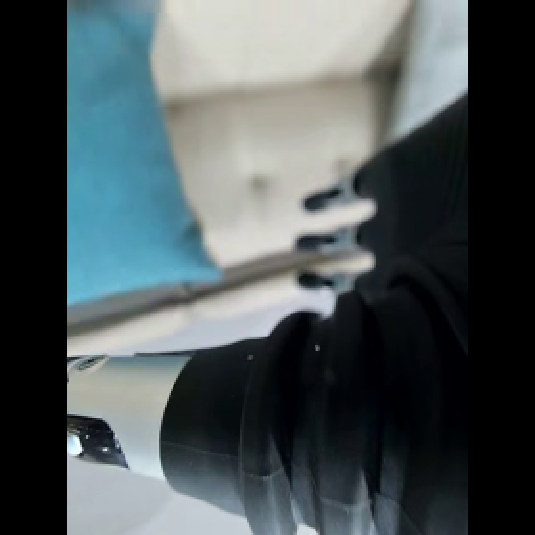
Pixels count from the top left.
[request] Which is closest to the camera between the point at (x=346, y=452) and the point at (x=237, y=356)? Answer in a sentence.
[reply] That's the point at (x=346, y=452).
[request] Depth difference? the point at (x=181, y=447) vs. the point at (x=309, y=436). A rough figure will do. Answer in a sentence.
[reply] Depth difference is 2 centimeters.
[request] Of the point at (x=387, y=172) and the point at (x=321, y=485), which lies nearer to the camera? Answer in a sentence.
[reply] The point at (x=321, y=485) is closer.
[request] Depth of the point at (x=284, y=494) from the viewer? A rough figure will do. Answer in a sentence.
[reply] It's about 7 centimeters away.
